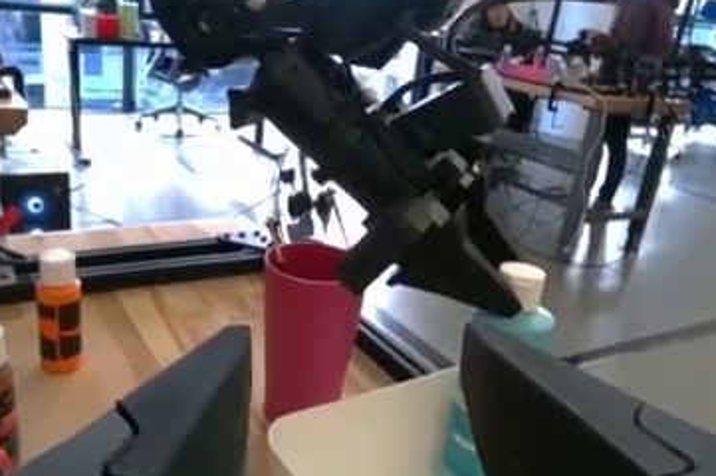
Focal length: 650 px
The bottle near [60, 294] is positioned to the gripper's left.
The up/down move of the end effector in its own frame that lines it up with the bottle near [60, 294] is 15.8 cm down.
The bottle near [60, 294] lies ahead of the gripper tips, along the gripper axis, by 36.4 cm.
